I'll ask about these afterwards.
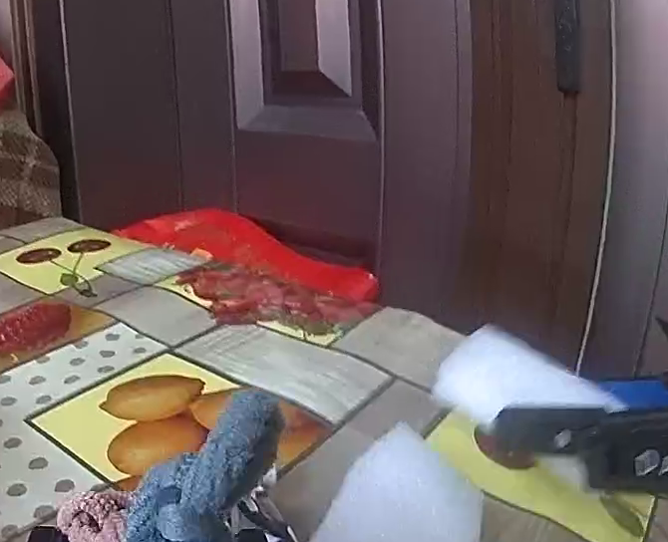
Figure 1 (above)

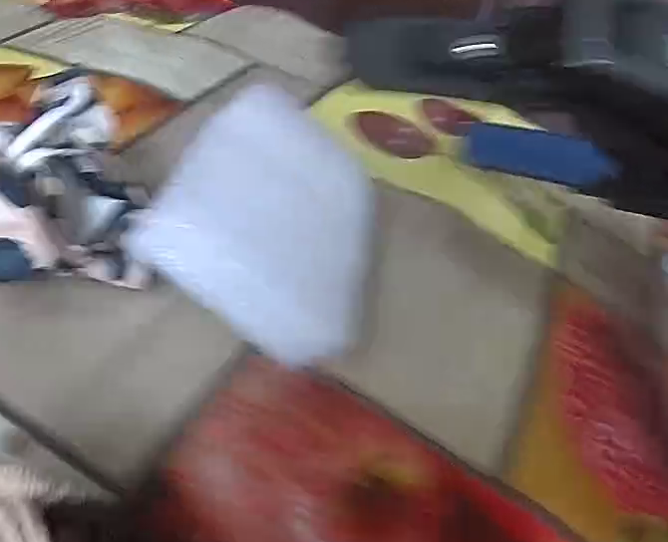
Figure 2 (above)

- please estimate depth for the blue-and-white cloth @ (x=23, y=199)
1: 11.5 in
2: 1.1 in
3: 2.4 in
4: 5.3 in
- 4
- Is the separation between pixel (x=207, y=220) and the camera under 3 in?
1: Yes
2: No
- 2
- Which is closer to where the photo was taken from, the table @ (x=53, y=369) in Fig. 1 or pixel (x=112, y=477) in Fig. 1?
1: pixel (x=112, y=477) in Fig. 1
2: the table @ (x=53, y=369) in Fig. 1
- 1
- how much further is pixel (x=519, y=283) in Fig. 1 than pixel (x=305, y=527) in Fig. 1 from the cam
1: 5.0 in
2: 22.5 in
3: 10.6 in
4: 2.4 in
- 3
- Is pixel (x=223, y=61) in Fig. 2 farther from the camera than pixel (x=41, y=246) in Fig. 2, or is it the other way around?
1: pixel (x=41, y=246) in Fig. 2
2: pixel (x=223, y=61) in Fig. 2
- 2
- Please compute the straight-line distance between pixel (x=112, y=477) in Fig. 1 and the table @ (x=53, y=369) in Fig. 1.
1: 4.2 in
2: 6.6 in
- 1
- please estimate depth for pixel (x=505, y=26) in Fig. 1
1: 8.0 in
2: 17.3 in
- 2
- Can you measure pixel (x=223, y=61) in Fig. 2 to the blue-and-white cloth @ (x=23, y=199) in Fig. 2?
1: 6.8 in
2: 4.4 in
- 1
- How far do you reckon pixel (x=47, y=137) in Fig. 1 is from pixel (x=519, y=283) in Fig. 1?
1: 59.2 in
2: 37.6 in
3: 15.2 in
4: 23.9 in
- 4
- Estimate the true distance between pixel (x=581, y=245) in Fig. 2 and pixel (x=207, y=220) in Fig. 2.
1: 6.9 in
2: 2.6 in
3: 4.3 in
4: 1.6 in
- 1
